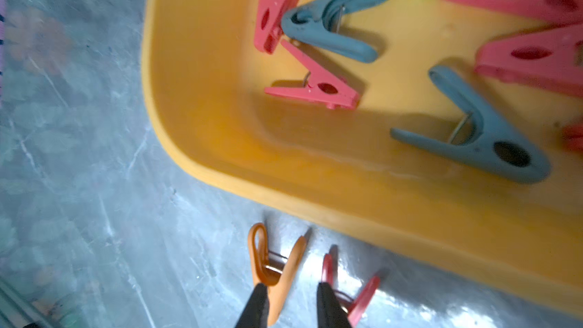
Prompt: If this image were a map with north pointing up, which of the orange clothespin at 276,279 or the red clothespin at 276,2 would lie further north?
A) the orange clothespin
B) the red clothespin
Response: B

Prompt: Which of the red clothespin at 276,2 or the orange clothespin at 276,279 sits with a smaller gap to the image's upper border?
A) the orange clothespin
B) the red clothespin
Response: B

